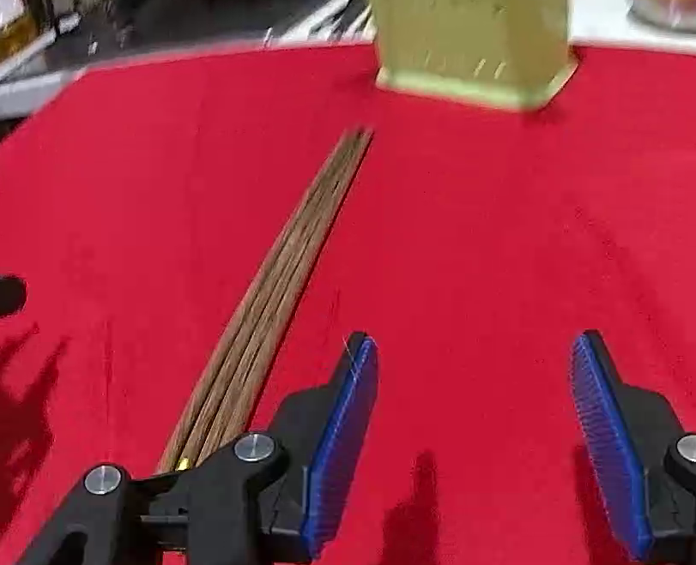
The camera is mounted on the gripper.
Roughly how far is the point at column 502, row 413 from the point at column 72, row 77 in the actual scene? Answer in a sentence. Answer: The point at column 502, row 413 and the point at column 72, row 77 sit about 30.3 in from each other.
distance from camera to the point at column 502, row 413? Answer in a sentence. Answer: From where the picture was taken, the point at column 502, row 413 is about 7.2 in away.
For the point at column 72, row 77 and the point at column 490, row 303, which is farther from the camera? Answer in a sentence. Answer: In this photo, of the point at column 72, row 77 and the point at column 490, row 303, the more distant one is the point at column 72, row 77.
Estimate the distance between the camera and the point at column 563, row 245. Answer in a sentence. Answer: The depth of the point at column 563, row 245 is 9.0 in.
